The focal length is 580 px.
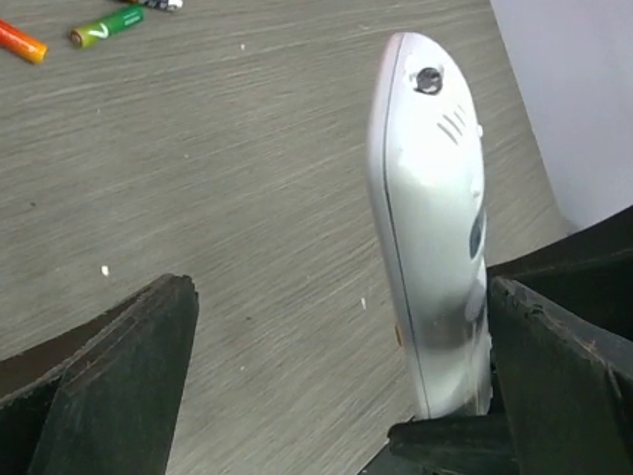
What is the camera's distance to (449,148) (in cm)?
10.5

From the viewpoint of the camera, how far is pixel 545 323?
10.6cm

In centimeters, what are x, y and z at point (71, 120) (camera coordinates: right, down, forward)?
(-12.2, -5.9, 29.6)

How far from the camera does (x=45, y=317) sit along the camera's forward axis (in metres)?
0.274

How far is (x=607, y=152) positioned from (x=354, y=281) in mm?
393

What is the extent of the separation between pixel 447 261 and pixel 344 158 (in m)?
0.313

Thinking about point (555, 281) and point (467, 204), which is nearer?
point (467, 204)

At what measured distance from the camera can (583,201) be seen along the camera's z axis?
0.670 meters

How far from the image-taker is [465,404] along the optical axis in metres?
0.162

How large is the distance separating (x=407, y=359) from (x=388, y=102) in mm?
72

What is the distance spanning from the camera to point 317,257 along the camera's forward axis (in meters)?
0.393

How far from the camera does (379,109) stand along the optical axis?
10.6cm

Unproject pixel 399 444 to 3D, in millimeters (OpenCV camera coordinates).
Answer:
(25, 62, 173)

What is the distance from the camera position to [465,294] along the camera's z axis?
129 millimetres

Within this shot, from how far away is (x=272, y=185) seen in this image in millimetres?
376

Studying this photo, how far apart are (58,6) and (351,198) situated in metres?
0.219

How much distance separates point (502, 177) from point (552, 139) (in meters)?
0.135

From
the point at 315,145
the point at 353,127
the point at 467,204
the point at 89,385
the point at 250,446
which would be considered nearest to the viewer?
the point at 89,385

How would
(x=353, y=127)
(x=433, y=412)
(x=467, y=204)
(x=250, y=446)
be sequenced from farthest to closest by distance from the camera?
(x=353, y=127) → (x=250, y=446) → (x=433, y=412) → (x=467, y=204)

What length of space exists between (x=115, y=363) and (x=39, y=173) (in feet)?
0.698

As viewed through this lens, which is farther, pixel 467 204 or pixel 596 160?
pixel 596 160

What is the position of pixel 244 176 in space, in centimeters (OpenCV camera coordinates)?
(-4.4, -3.8, 36.2)
